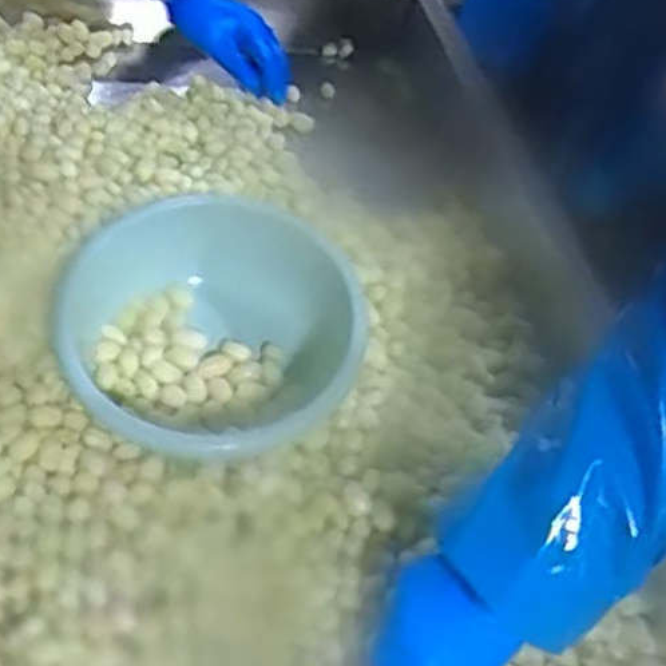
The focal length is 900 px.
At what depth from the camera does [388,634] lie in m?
0.603

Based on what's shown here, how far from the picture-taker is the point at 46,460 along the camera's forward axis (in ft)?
2.290

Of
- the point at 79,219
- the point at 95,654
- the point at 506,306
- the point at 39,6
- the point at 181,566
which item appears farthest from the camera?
the point at 39,6

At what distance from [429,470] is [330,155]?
523 millimetres

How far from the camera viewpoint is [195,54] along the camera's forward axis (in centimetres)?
110.6

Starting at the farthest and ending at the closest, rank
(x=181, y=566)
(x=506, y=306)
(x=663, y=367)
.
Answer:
(x=506, y=306) → (x=181, y=566) → (x=663, y=367)

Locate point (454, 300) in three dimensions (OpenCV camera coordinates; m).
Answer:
(0.116, -0.032, 0.909)

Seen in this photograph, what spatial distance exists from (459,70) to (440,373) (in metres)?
0.494

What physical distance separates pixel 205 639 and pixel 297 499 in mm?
139

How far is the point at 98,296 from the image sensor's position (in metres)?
0.773

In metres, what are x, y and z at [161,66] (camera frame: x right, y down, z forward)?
(-0.218, -0.340, 1.130)

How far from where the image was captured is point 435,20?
1.160 meters

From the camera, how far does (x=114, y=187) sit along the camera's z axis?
2.886 ft

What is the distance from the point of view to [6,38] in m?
1.085

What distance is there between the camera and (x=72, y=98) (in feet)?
3.385

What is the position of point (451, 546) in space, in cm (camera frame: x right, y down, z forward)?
(7.2, 13.3, 58.2)

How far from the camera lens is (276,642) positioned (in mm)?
646

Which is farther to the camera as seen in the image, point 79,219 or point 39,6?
point 39,6

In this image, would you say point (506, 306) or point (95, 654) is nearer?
point (95, 654)

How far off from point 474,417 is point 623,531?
0.265 meters

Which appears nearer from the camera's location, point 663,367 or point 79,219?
point 663,367

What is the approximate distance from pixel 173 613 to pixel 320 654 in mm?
109

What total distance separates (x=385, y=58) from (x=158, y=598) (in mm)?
805
